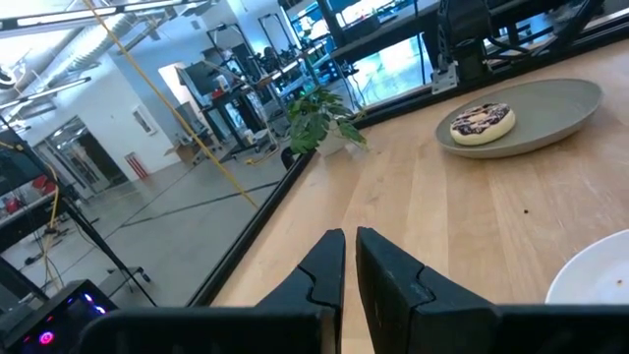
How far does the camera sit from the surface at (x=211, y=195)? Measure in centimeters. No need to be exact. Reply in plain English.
In camera coordinates, the surface at (x=211, y=195) has a depth of 340 centimeters.

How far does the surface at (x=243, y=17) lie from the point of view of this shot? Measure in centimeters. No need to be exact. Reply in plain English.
Measured from the camera, the surface at (x=243, y=17) is 425 centimeters away.

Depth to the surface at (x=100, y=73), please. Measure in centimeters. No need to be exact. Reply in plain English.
The estimated depth of the surface at (x=100, y=73) from the camera is 433 centimeters.

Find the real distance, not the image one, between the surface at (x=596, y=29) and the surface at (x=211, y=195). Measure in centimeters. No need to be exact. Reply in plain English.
Measured point to point, the surface at (x=596, y=29) and the surface at (x=211, y=195) are 330 centimeters apart.

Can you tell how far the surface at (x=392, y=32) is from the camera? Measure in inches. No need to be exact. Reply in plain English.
The z-distance from the camera to the surface at (x=392, y=32) is 41 inches.

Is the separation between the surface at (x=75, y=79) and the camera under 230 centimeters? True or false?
False

